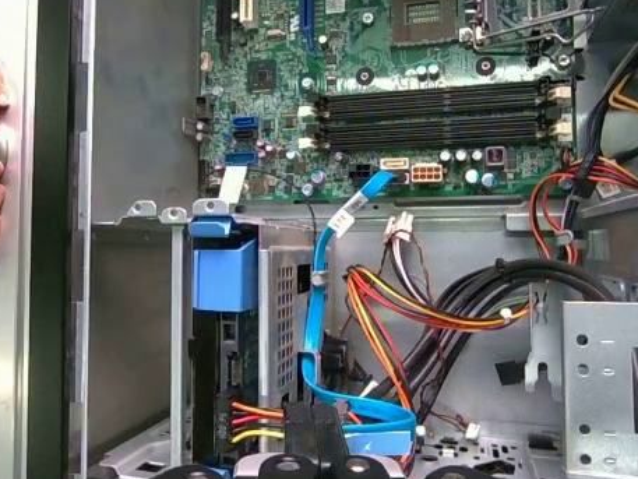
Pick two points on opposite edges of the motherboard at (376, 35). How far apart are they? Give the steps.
Real size: about 23.3 cm
Edge pixels: (201, 35), (559, 35)
Apparent size = 559 - 201 = 358 px
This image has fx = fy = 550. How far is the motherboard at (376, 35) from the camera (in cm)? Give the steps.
Distance = focal length * real size / apparent size = 550 * 23.3 / 358 = 35.8 cm
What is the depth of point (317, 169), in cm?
36.6
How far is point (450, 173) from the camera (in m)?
0.34
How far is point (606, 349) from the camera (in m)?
0.18
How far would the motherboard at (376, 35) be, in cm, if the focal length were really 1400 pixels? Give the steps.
Distance = focal length * real size / apparent size = 1400 * 23.3 / 358 = 91.1 cm
